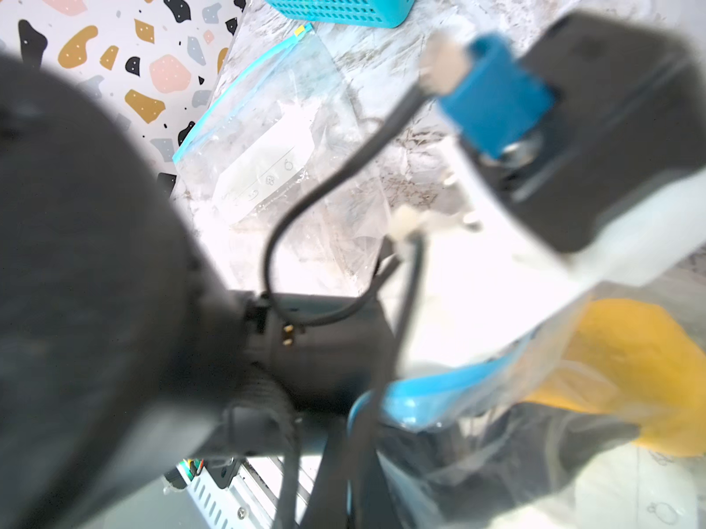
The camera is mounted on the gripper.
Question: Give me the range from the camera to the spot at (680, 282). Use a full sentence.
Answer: In this image, the depth of the spot at (680, 282) is roughly 18.4 cm.

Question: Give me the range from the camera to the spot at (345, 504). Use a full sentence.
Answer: In this image, the depth of the spot at (345, 504) is roughly 6.2 cm.

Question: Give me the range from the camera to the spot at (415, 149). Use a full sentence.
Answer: In this image, the depth of the spot at (415, 149) is roughly 28.1 cm.

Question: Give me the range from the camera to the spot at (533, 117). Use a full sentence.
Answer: In this image, the depth of the spot at (533, 117) is roughly 6.4 cm.

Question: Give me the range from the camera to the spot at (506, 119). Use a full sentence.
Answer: In this image, the depth of the spot at (506, 119) is roughly 6.4 cm.

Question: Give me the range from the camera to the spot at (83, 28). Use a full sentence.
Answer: In this image, the depth of the spot at (83, 28) is roughly 39.2 cm.

